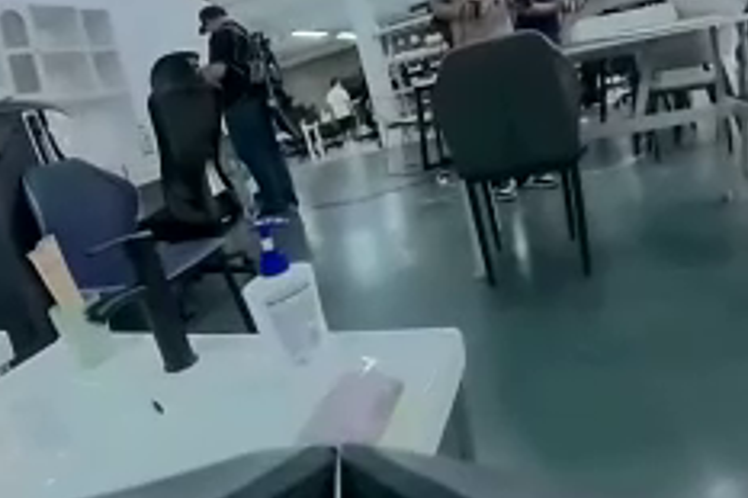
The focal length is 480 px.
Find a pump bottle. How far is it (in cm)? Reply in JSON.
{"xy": [280, 300], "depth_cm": 45.0}
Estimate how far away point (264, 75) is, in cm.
326.9
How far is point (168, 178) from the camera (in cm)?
196.5
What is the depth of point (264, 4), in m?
5.735
